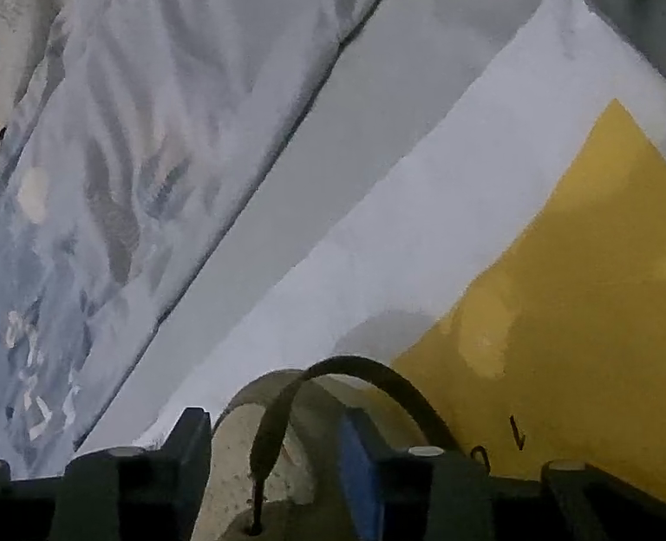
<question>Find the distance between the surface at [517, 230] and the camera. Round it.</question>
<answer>around 19 centimeters</answer>
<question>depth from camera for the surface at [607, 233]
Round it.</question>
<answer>around 16 centimeters</answer>
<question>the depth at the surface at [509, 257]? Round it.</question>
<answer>around 19 centimeters</answer>
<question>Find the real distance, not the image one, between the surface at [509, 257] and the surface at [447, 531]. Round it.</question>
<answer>around 13 centimeters</answer>
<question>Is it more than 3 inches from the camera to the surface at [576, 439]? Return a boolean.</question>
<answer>true</answer>
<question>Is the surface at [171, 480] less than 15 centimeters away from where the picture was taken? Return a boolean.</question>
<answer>true</answer>
